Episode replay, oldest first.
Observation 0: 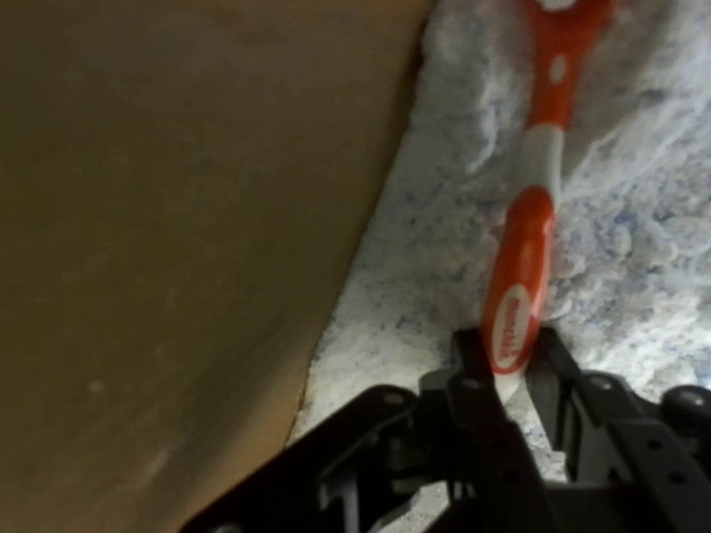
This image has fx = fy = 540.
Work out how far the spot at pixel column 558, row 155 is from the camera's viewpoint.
About 12.4 cm.
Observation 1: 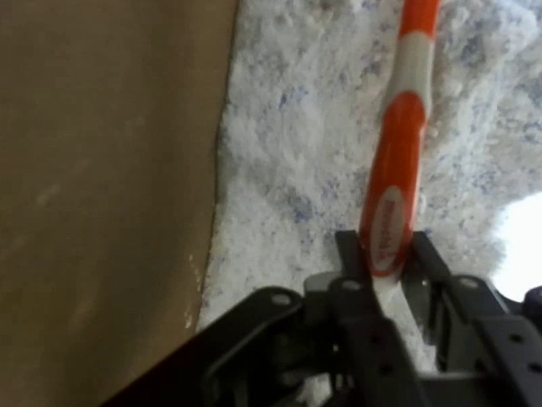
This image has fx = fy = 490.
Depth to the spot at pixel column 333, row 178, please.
About 18.2 cm.
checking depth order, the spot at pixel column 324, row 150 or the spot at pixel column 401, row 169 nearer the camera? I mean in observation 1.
The spot at pixel column 401, row 169.
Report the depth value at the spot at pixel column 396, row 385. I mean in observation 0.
About 11.5 cm.
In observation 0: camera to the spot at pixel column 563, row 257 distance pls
About 14.1 cm.
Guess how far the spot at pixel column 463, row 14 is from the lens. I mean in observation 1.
About 15.3 cm.
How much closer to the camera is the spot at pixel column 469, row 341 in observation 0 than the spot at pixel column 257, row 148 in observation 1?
4.4 cm.
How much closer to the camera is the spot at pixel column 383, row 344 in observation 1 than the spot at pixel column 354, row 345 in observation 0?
6.1 cm.
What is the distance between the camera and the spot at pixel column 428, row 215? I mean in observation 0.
About 13.8 cm.
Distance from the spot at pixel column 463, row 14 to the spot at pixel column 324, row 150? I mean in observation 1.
About 6.3 cm.
